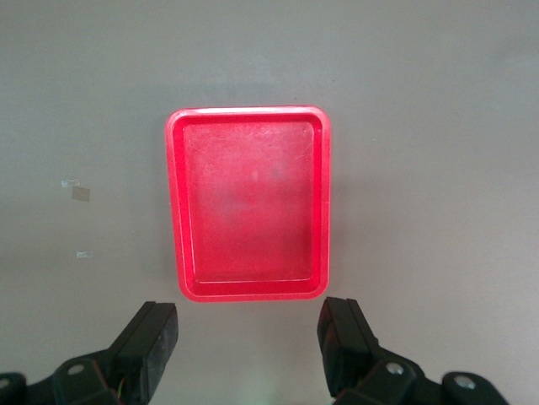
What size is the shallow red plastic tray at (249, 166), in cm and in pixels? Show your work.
Physical size ~ 32.7 cm
Edges: (247, 107), (251, 299)
Size in pixels = sqrt((251 - 247)**2 + (299 - 107)**2) = 192 px
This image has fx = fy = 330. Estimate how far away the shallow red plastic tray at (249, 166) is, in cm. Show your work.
Distance = focal length * physical size / size in pixels = 330 * 32.7 / 192 = 56.2 cm
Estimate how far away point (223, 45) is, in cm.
51.5
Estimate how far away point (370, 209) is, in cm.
57.6
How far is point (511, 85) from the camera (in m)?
0.533
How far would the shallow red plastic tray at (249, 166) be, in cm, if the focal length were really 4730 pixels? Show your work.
Distance = focal length * physical size / size in pixels = 4730 * 32.7 / 192 = 805.6 cm
